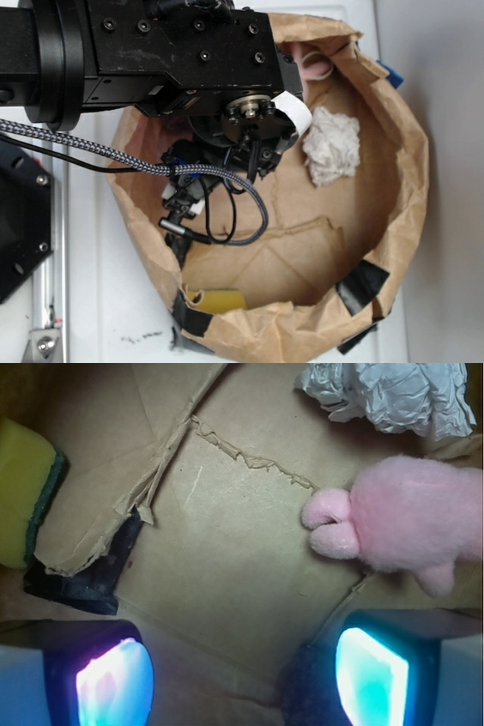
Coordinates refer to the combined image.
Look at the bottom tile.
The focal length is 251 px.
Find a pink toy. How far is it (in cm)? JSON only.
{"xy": [407, 517], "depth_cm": 7.7}
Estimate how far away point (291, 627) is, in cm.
12.1
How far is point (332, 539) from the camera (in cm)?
9.4
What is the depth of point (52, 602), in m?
0.122
